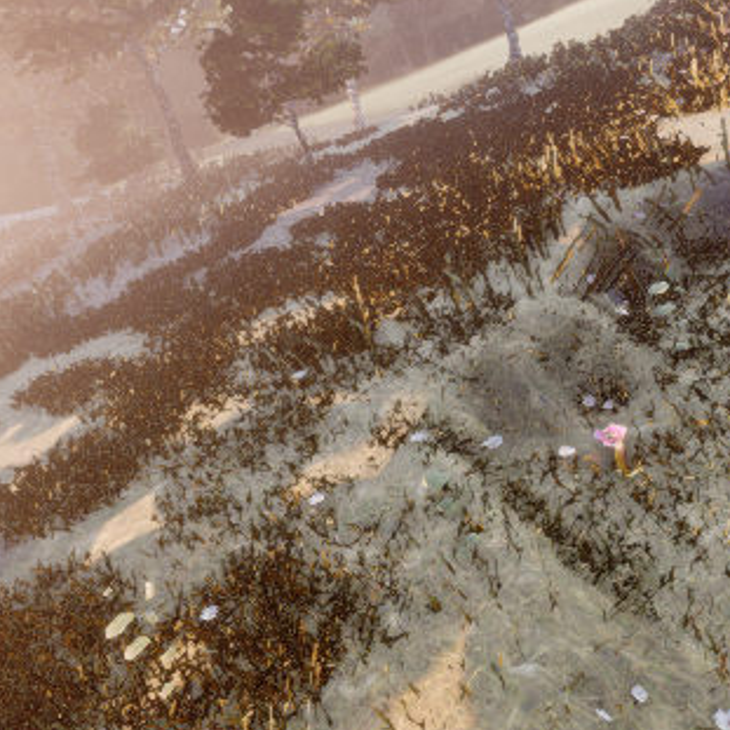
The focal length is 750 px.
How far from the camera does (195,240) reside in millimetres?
31912

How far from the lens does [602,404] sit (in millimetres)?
12128

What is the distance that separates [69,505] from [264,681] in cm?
629

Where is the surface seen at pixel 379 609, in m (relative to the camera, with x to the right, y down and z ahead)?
(0.10, 2.49, 8.38)

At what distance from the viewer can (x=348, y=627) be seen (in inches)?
327

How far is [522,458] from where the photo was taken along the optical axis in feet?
38.4

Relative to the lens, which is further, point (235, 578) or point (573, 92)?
point (573, 92)

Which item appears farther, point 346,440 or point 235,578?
point 346,440

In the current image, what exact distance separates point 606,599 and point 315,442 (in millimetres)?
5048

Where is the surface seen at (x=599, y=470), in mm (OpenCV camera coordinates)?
(2994, 1280, 10393)

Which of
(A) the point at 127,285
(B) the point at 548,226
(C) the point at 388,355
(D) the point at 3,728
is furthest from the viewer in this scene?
(A) the point at 127,285

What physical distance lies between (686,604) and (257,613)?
14.6 ft

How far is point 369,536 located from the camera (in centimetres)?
897

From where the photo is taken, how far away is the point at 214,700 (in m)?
8.05

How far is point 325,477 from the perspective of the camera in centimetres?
1071

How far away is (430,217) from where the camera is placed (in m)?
20.0

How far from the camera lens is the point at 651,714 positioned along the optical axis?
23.6ft

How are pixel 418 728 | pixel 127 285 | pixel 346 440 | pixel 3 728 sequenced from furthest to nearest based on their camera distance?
pixel 127 285 > pixel 346 440 > pixel 3 728 > pixel 418 728

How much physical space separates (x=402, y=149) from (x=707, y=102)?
1235 centimetres

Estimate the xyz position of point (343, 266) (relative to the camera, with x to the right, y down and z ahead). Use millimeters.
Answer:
(-589, -2606, 19089)

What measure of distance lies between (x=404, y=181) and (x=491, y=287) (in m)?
12.4

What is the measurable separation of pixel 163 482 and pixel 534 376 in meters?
6.33
